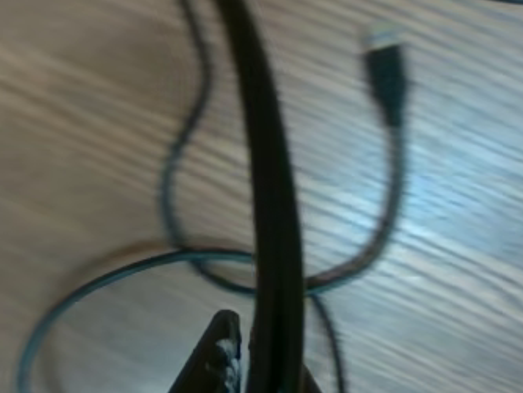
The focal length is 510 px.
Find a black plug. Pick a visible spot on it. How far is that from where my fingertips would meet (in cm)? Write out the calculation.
Where the fingertips would meet: pixel (247, 339), depth ≈ 9.5 cm
Black plug: pixel (382, 44), depth ≈ 24.0 cm
Forward = object depth - fingertip depth = 24.0 - 9.5 = 14.5 cm
Right of the fingertips ≈ 6.2 cm
Down from the fingertips ≈ -8.7 cm
Total distance = √(forward² + right² + down²) = √(14.5² + 6.2² + (-8.7)²) = 18.0 cm
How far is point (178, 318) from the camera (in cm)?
24.2
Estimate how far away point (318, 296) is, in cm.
23.9
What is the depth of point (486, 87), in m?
0.238
